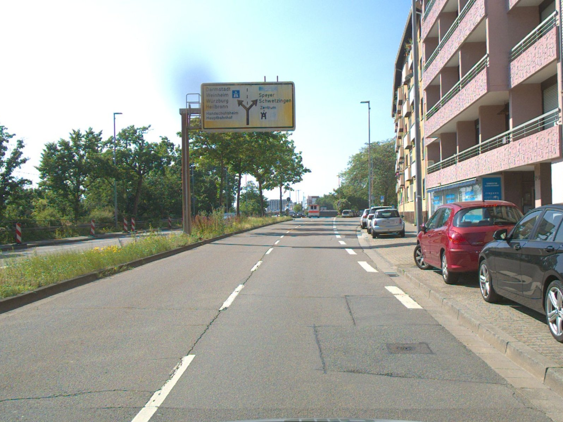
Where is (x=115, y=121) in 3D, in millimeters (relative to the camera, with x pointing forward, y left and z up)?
(51899, 14999, 7718)

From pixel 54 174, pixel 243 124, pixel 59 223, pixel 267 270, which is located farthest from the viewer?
pixel 54 174

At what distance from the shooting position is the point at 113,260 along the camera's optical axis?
15.1 meters

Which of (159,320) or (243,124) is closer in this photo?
(159,320)

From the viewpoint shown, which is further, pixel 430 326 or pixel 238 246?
pixel 238 246

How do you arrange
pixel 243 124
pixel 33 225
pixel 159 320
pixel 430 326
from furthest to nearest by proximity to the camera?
pixel 33 225 → pixel 243 124 → pixel 159 320 → pixel 430 326

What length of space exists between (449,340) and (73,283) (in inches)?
321

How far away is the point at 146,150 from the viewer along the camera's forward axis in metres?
59.5

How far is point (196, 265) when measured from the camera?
1643 cm

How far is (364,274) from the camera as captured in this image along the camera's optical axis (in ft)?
46.1

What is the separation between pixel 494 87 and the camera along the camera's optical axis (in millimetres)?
21174

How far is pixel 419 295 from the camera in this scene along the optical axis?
34.0 feet

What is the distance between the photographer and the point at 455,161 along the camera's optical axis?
34.0m

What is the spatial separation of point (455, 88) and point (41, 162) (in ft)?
107

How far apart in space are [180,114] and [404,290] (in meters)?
19.4

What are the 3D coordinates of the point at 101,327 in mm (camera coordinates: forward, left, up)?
(7610, 2378, -1479)

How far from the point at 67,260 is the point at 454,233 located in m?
8.47

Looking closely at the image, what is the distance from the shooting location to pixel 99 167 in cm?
4693

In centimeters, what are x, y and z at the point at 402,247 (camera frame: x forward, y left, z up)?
(2289, -489, -141)

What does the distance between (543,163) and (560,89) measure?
186 inches

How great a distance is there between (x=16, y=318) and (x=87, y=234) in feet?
124

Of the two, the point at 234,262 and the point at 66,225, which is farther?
the point at 66,225

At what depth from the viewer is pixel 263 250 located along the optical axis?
886 inches
